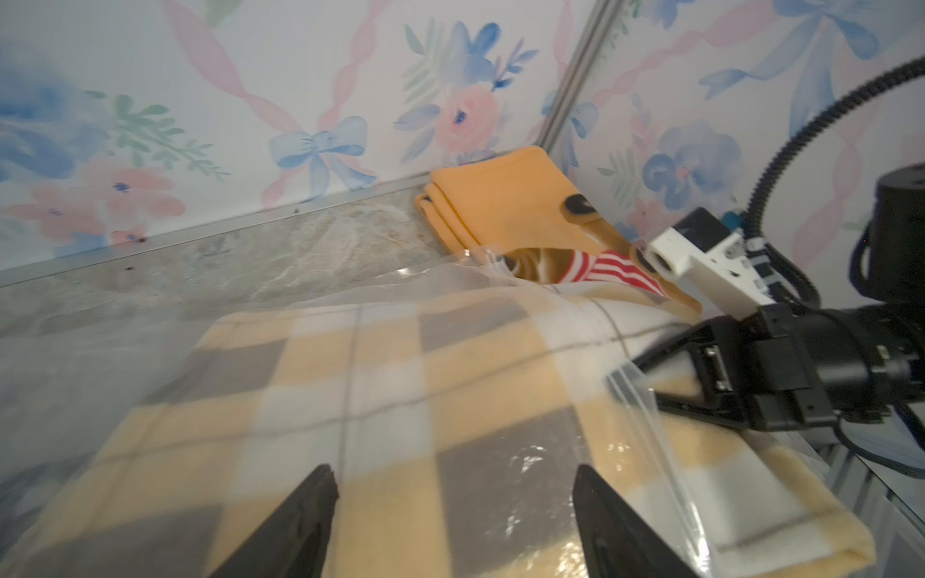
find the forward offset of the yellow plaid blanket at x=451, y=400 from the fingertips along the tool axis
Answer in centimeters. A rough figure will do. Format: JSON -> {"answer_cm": 10}
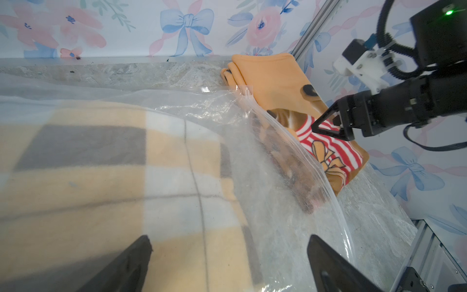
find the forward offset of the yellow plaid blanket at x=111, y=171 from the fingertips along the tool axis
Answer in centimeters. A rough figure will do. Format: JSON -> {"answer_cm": 7}
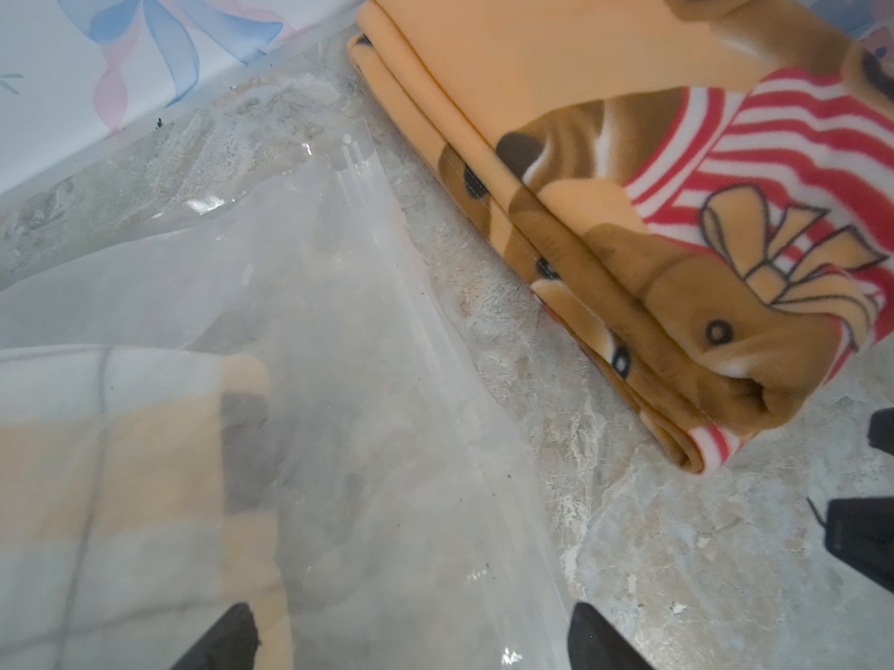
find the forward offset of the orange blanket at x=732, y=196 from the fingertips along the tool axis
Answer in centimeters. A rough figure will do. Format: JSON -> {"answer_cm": 24}
